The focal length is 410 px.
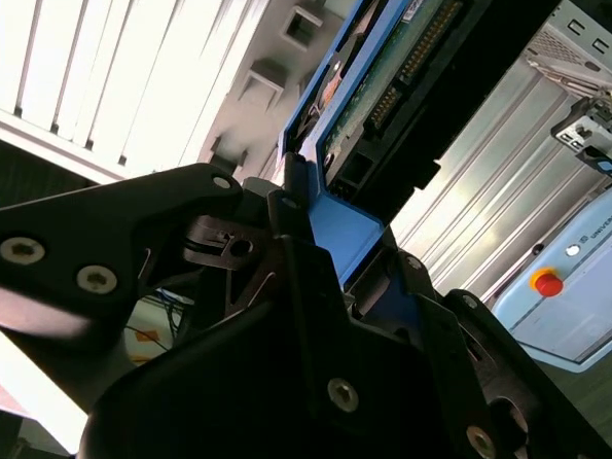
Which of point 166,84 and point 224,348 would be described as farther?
point 166,84

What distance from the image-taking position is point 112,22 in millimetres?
400

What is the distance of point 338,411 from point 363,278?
0.079 meters

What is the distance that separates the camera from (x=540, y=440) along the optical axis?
0.092 meters

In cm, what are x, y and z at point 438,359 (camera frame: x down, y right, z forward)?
(2.8, 2.8, 8.7)

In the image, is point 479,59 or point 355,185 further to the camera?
point 355,185

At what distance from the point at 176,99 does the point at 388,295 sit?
39.2 cm

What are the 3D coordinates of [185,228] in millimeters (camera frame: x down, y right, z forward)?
(0, -31, 103)

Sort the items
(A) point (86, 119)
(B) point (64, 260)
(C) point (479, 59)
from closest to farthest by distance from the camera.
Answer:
1. (B) point (64, 260)
2. (C) point (479, 59)
3. (A) point (86, 119)

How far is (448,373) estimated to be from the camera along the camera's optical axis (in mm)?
84

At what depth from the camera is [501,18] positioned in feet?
0.343

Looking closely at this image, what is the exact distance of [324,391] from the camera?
0.067 metres

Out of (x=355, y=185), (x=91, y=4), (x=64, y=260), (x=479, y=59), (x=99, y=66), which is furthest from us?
(x=99, y=66)

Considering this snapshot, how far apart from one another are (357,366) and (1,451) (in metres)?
2.516

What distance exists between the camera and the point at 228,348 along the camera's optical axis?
2.81 inches

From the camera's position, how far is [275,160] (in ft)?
1.514

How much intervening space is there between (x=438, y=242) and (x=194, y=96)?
0.351 metres

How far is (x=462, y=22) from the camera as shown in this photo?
108mm

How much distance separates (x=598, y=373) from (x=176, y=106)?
233.0cm

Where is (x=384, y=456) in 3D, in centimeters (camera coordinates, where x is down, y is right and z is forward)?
(3.7, 1.3, 6.6)

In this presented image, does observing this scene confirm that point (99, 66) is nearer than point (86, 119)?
Yes

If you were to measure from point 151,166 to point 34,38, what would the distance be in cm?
16.9

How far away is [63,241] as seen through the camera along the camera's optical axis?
73 millimetres
